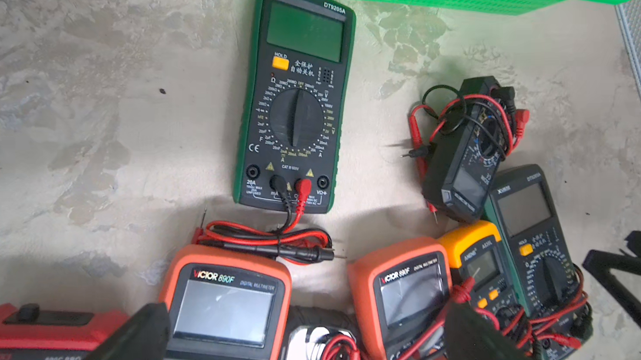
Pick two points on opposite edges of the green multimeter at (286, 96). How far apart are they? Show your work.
Physical span ≈ 7.6 cm
Endpoints: (247, 92), (342, 104)
Apparent span = √((342 − 247)² + (104 − 92)²) = 96 px
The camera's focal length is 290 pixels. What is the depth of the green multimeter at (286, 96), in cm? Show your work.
Distance from the camera = focal length × physical span ÷ apparent span = 290 × 7.6 ÷ 96 = 23.0 cm
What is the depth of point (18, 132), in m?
0.188
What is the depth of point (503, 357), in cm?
7.3
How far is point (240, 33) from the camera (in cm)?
24.0
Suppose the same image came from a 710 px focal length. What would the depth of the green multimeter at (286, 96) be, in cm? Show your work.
Distance from the camera = focal length × physical span ÷ apparent span = 710 × 7.6 ÷ 96 = 56.2 cm
